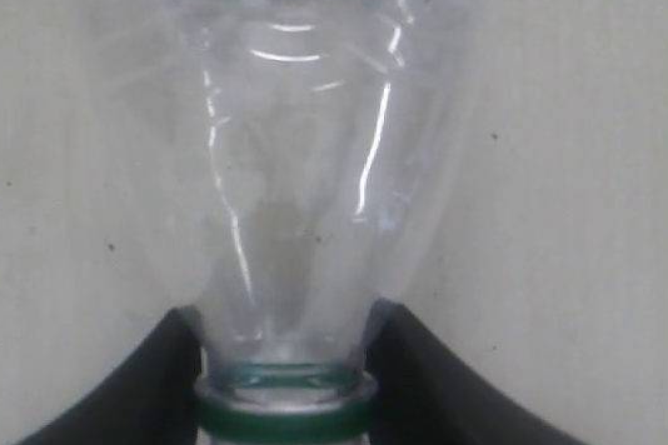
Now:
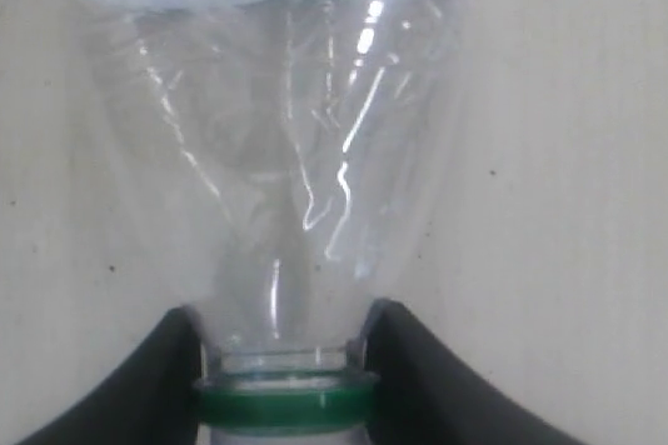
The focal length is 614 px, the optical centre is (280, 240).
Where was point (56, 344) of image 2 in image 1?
[58, 325]
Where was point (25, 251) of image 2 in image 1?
[24, 233]
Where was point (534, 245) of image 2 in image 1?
[537, 214]
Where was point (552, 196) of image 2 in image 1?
[554, 164]
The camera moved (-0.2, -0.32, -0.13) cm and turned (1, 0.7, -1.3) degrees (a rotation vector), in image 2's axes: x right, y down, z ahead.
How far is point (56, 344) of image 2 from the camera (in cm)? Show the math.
In image 1: (58, 325)
Lens distortion: small
With the camera's turn undone = (58, 325) rotated by (-1, -0.7, 1.3) degrees = (47, 331)
Disparity in y = 331 − 344 = -13 px
Pixels from centre = 331 − 240 = 91 px
Depth = (focal length × move down − pixels from centre × move ahead) ÷ disparity = (614 × (-0.32) − 91 × (-0.13)) ÷ (-13) = (-196.48 − (-11.83)) ÷ (-13) = -184.65 ÷ (-13) = 14.2 cm
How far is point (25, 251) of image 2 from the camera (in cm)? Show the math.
In image 1: (24, 233)
Lens distortion: small
With the camera's turn undone = (24, 233) rotated by (-1, -0.7, 1.3) degrees = (15, 238)
Disparity in y = 238 − 251 = -13 px
Pixels from centre = 238 − 240 = -2 px
Depth = (focal length × move down − pixels from centre × move ahead) ÷ disparity = (614 × (-0.32) − (-2) × (-0.13)) ÷ (-13) = (-196.48 − 0.26) ÷ (-13) = -196.74 ÷ (-13) = 15.1 cm
